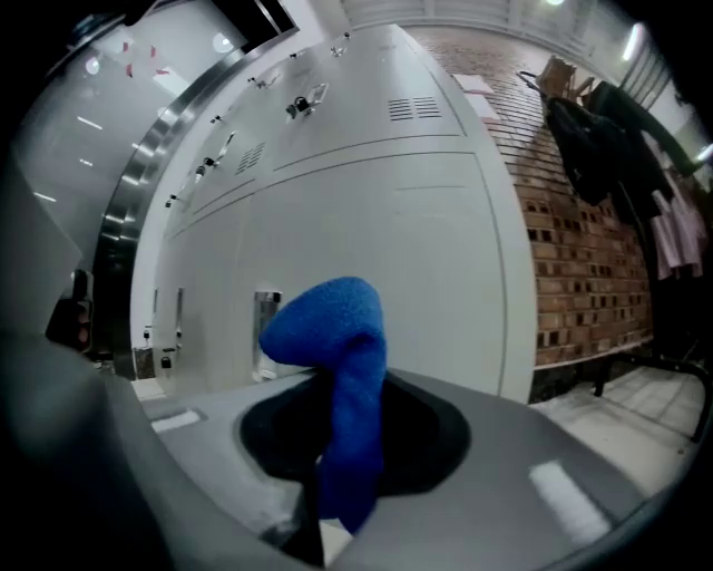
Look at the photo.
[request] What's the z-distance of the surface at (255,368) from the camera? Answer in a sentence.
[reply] The estimated depth of the surface at (255,368) from the camera is 17 cm.
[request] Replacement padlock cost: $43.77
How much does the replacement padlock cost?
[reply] The replacement padlock costs $43.77.
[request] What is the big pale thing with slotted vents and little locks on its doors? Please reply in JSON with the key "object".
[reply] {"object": "lockers"}
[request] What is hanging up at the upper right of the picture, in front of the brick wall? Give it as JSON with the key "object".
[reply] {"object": "clothes"}
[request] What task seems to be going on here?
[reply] A soft blue fabric item, possibly a sock, seems to be being handled with the gripper.
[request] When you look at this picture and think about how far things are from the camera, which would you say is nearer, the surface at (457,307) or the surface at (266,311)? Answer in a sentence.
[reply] Comparing the surface at (457,307) and the surface at (266,311), the smaller distance from the camera belongs to the surface at (457,307).
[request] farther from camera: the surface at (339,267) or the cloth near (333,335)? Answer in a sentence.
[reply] When the surface at (339,267) and the cloth near (333,335) are compared by camera distance, the farther is the surface at (339,267).
